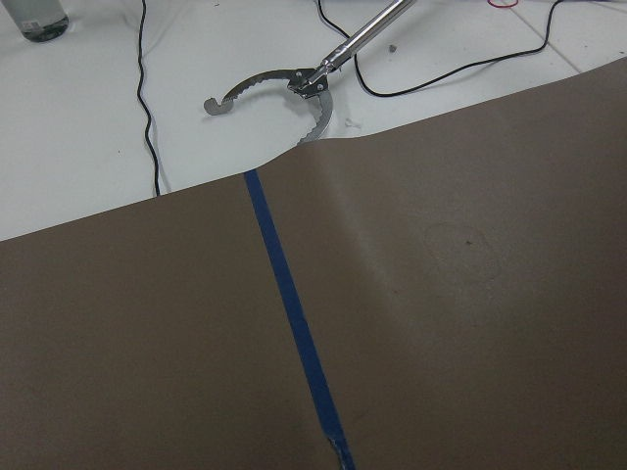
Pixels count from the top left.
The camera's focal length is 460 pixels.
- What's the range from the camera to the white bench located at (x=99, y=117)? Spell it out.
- fifty-six centimetres
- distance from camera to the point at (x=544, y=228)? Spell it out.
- thirty centimetres
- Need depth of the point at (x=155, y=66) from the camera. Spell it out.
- sixty-one centimetres
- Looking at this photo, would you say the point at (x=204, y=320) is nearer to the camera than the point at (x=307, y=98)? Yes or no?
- yes
